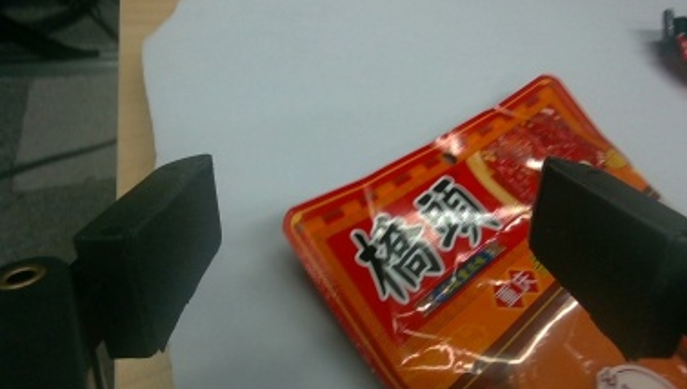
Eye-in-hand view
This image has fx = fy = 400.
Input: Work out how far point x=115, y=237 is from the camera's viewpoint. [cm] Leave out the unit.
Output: 6
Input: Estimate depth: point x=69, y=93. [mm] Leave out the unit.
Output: 1091
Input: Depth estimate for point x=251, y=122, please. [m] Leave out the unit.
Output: 0.20
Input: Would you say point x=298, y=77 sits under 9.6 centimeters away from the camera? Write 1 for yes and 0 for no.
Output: 0
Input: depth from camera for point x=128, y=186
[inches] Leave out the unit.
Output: 7
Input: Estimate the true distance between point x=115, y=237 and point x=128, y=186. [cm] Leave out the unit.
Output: 13
